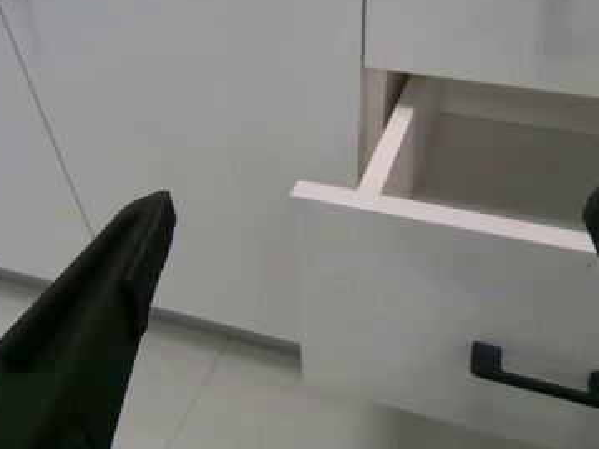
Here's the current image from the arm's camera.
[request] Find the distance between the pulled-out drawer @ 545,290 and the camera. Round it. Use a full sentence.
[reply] The camera is separated from the pulled-out drawer @ 545,290 by 31 cm.
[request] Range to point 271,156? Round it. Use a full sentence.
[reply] Point 271,156 appears at a camera distance of 56 cm.
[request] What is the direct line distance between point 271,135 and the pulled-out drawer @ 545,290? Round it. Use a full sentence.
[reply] The actual distance between point 271,135 and the pulled-out drawer @ 545,290 is close to 32 cm.
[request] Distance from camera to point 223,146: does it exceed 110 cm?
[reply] no
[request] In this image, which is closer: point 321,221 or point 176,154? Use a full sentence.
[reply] Between point 321,221 and point 176,154, the one more in the foreground is point 321,221.
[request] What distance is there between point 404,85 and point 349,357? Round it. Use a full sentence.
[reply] Point 404,85 and point 349,357 sit about 27 cm from each other.
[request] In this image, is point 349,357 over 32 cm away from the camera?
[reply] yes
